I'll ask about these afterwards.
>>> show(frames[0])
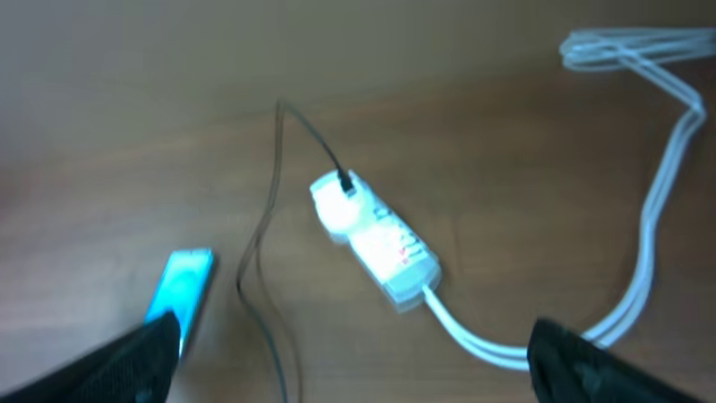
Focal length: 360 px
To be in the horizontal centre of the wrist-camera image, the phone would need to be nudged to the right.
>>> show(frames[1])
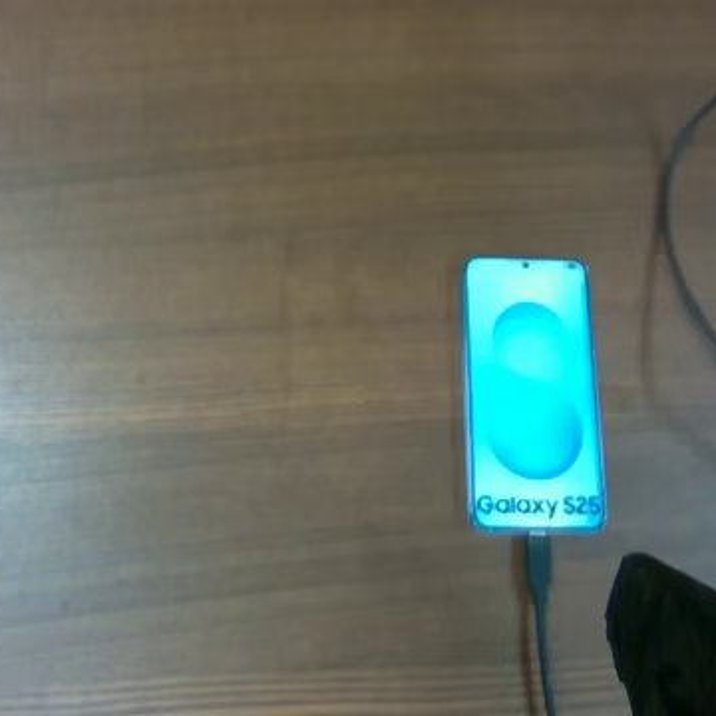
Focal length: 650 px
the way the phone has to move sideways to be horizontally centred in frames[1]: left.
